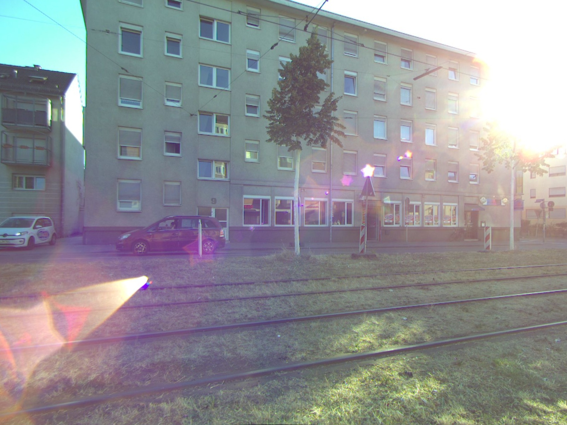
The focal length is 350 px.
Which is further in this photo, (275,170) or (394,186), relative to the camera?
(394,186)

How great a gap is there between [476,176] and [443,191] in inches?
168

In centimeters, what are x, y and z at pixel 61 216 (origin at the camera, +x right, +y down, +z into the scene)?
(-1925, 32, 2973)

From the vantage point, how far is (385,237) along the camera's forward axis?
26.1 metres

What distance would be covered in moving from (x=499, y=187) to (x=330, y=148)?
17818 millimetres

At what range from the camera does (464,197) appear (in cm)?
2969

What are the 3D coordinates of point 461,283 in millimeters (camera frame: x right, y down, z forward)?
(4104, 1571, 8141)

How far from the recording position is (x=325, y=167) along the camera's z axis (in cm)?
2390

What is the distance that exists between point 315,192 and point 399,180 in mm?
7303

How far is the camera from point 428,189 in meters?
27.8

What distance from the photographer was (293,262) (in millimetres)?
10194

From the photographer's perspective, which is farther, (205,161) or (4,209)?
(4,209)

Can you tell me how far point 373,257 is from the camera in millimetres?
11861

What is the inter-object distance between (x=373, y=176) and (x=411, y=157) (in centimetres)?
399

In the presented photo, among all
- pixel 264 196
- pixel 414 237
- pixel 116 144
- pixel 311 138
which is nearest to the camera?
pixel 311 138

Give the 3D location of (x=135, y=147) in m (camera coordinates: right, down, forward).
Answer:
(-8.11, -3.42, 18.99)

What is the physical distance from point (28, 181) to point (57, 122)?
552 cm

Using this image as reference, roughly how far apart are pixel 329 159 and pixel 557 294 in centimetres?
1759

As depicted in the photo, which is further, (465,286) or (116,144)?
(116,144)

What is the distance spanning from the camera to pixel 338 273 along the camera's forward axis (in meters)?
9.12

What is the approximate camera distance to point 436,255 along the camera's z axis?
13.3 meters

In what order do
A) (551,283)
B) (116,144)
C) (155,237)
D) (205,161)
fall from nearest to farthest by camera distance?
1. (551,283)
2. (155,237)
3. (116,144)
4. (205,161)

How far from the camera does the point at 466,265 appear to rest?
37.0 ft
